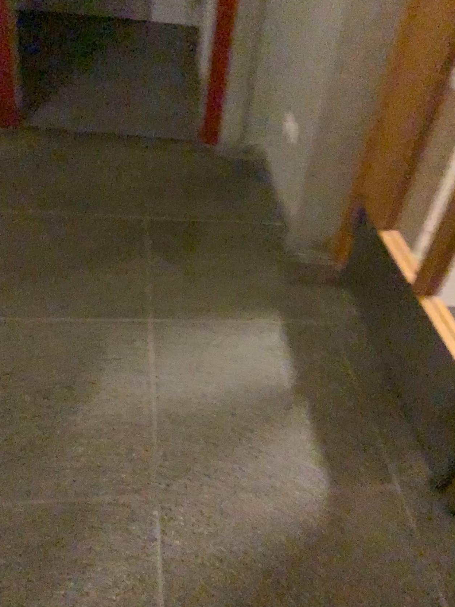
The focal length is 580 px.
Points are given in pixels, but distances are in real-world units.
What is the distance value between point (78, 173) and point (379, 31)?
4.98ft

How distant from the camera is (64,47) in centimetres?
415

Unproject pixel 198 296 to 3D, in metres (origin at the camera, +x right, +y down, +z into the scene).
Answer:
(-0.11, -0.02, 2.20)

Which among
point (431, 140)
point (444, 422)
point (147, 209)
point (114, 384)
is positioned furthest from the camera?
point (147, 209)

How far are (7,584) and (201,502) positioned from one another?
0.49m

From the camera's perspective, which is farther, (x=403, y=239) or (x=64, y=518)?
(x=403, y=239)

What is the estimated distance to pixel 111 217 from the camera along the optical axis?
2534 millimetres

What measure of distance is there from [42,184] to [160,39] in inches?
96.7

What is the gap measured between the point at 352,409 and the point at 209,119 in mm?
1901

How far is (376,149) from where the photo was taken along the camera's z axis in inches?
83.5

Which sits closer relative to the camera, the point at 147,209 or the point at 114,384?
the point at 114,384

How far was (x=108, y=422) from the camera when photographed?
1.69m

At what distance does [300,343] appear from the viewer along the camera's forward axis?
2083 mm

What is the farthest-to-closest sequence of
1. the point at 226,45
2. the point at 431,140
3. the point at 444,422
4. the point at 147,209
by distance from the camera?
the point at 226,45, the point at 147,209, the point at 431,140, the point at 444,422

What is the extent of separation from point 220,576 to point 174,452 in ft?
1.18

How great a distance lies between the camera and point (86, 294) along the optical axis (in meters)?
2.12

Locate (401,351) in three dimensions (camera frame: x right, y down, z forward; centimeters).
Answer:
(57, 16, 192)

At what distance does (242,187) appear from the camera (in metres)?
2.91

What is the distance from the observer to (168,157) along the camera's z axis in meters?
3.05

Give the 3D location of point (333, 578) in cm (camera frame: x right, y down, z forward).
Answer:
(25, 67, 143)

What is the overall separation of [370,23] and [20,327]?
5.05ft

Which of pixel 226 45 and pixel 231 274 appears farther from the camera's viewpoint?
pixel 226 45

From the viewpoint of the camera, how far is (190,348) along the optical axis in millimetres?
1980
